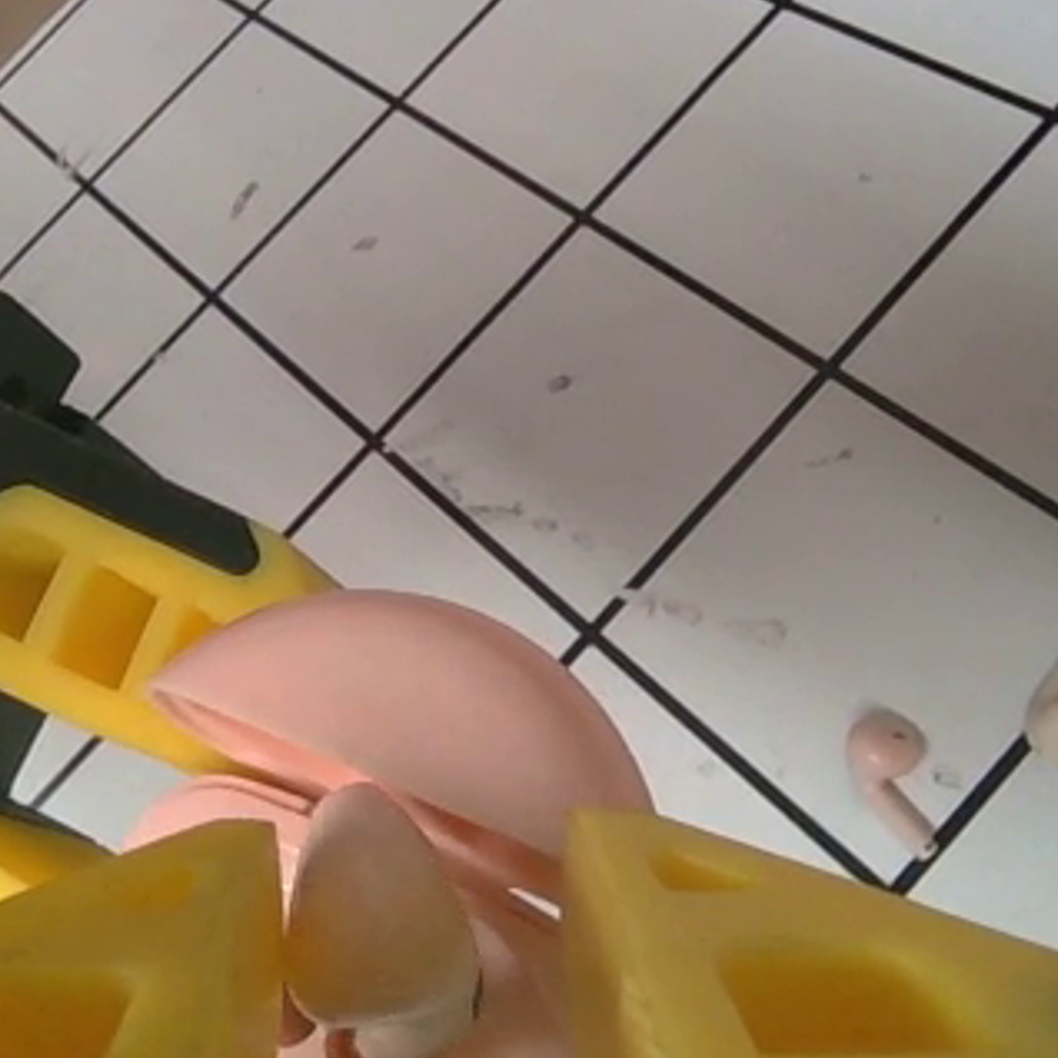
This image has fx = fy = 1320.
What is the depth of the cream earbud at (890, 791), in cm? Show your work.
Actual size ~ 3.0 cm
Edges: (882, 709), (895, 838)
Size in pixels = sqrt((895 - 882)**2 + (838 - 709)**2) = 130 px
Depth = focal length * actual size / size in pixels = 1320 * 3.0 / 130 = 30.5 cm
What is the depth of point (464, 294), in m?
0.437
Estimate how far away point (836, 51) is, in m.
0.420
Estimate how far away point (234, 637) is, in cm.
11.0
